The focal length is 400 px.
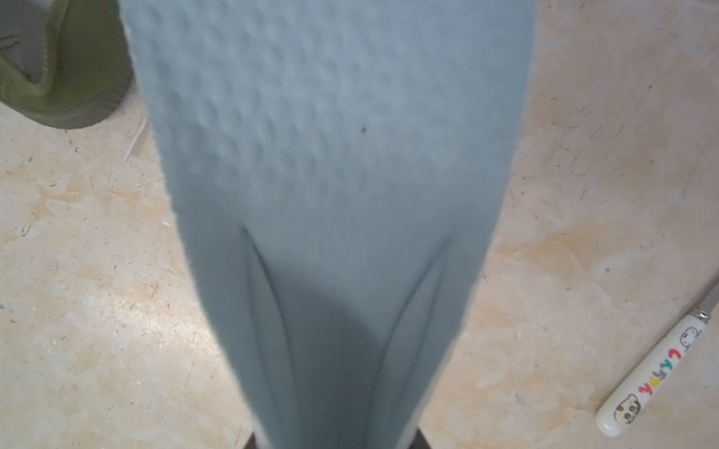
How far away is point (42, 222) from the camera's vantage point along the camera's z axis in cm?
24.5

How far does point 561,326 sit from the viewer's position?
24.6cm

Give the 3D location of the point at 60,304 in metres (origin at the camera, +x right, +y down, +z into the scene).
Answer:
(-0.197, 0.049, 0.251)

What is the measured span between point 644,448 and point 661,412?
23 mm

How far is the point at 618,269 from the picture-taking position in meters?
0.242

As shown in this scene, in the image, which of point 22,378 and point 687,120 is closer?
point 687,120

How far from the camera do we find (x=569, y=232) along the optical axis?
0.240m

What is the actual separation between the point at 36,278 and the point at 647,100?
388 millimetres

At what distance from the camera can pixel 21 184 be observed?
0.794 ft

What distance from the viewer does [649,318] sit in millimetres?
245

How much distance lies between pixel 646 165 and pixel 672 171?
1.5 centimetres

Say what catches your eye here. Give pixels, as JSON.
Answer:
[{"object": "insole", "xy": [322, 78]}]

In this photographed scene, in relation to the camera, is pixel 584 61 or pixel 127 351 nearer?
pixel 584 61

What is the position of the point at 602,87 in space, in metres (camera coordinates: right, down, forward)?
(0.138, -0.073, 0.230)

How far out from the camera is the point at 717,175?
23.5 centimetres

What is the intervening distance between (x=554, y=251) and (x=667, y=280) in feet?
0.218

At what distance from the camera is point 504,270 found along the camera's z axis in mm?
243
